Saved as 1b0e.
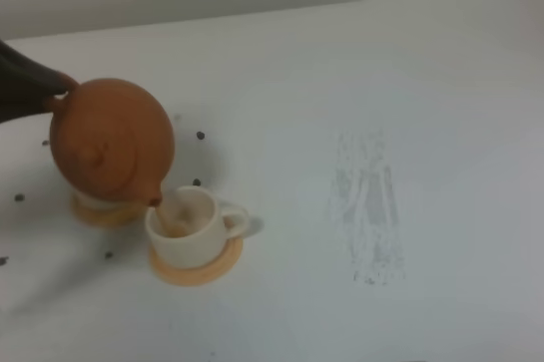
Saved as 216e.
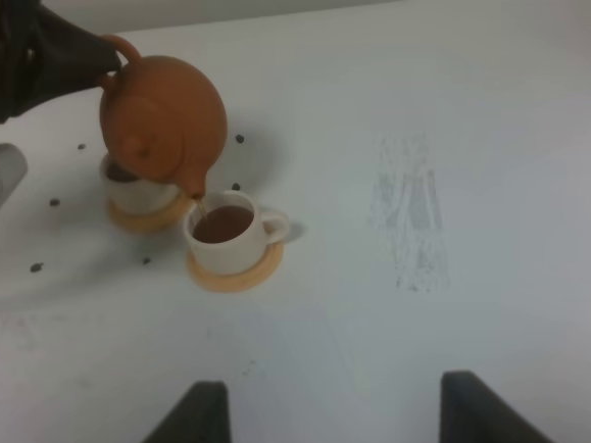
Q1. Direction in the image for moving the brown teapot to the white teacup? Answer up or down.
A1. down

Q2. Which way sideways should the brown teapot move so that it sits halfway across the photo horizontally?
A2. right

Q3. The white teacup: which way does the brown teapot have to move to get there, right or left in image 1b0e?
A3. right

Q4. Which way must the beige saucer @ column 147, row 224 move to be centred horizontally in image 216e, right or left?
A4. right

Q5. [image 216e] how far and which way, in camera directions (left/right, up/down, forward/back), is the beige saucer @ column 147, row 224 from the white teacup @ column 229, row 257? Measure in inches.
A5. 2.9 inches left / 1.0 inches up / 2.6 inches forward

